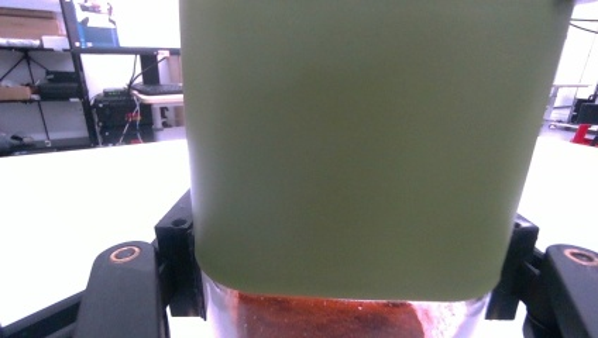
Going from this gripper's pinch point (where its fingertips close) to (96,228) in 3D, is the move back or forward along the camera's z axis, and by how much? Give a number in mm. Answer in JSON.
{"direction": "forward", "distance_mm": 92}

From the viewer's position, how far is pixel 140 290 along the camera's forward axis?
0.06 m

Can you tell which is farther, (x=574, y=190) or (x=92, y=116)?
(x=92, y=116)

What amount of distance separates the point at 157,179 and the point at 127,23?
1321 millimetres

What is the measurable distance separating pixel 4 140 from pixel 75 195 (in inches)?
108.34

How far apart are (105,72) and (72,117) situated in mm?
470

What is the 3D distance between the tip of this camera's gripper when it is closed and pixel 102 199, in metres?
0.22

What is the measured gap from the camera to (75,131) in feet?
8.60

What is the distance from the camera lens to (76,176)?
0.962 ft

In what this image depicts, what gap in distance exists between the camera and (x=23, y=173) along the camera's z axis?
0.29 m

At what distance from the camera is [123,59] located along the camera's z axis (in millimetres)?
2640

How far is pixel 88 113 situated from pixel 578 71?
5.81 m

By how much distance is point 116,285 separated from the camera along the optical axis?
2.48 inches

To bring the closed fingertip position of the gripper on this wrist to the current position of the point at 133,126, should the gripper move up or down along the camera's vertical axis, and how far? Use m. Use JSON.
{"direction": "up", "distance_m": 0.349}

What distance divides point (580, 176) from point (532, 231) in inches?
14.34

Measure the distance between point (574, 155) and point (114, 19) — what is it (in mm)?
1546

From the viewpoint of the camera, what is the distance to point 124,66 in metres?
2.66

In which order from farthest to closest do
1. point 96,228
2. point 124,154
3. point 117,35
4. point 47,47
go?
1. point 47,47
2. point 117,35
3. point 124,154
4. point 96,228

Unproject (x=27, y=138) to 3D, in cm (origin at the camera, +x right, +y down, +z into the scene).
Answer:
(-214.5, -24.4, 239.6)

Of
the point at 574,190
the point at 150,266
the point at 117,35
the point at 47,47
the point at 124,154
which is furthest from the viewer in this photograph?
the point at 47,47

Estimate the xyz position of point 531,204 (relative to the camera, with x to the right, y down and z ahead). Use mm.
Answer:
(201, 31, 264)

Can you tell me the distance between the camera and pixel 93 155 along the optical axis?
35.7 cm

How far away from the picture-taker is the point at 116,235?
0.650ft

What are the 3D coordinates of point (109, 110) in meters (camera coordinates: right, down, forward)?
(-1.487, -0.462, 2.378)

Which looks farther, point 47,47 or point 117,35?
point 47,47

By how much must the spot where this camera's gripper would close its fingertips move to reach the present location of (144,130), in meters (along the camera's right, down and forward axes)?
(-1.207, -0.312, 2.245)
